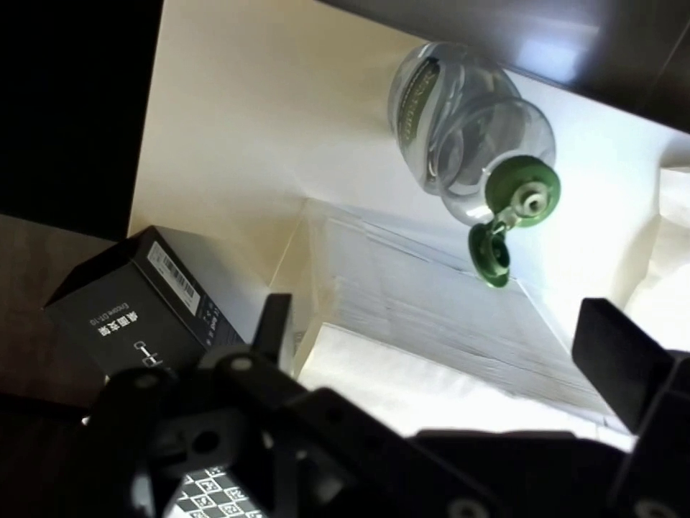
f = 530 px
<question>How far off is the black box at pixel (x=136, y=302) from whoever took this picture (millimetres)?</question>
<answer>405</answer>
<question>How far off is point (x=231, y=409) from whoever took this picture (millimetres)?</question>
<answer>109</answer>
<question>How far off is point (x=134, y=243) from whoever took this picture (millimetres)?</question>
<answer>426</answer>
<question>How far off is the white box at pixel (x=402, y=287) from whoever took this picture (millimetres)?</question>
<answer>393</answer>
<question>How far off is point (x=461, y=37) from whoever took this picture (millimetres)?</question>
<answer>531</answer>
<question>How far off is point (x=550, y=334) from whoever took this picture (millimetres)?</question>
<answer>429</answer>
